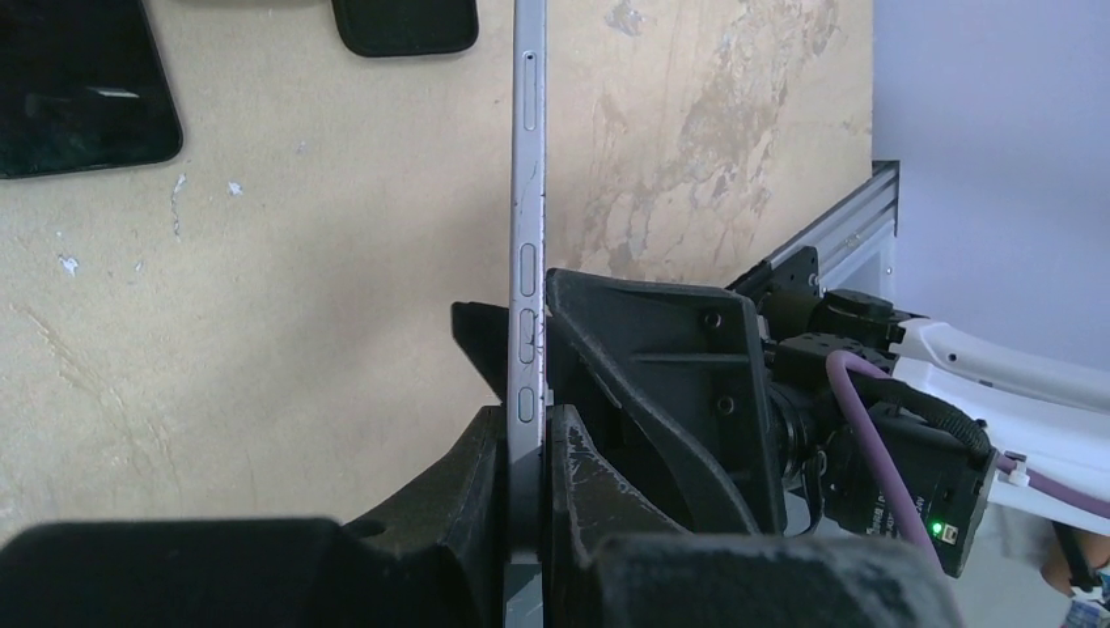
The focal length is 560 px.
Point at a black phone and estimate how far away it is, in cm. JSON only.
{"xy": [445, 35], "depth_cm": 30.3}
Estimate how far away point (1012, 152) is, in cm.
57.4
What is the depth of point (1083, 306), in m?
0.595
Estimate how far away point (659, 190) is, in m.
0.441
